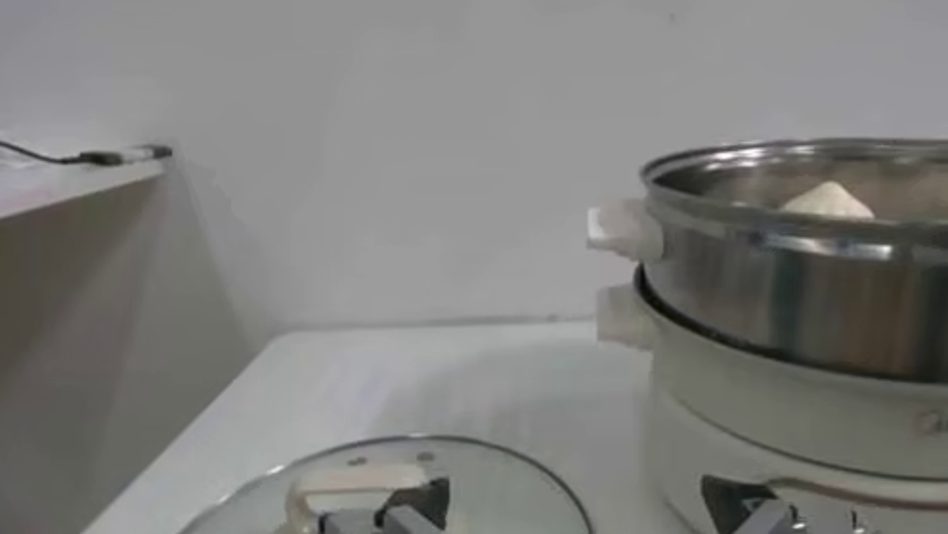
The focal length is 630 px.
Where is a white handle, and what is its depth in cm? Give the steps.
Location: (622, 228)
Edge pixels: (587, 230), (660, 230)
Span in pixels = 660 − 587 = 73 px
Real span ≈ 4.5 cm
Distance = focal length × real span / span in pixels = 630 × 4.5 / 73 = 38.8 cm
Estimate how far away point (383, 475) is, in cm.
37.4
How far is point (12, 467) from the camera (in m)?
0.83
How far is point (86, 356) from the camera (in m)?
0.77
